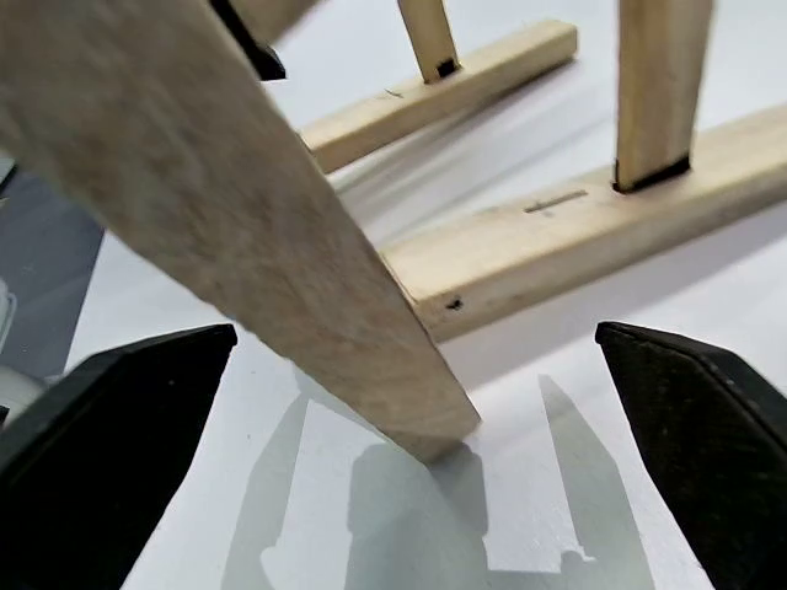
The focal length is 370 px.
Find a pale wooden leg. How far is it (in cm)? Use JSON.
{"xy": [427, 25], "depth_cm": 21.7}
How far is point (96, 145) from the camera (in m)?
0.04
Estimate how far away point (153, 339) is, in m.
0.07
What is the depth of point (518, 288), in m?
0.14
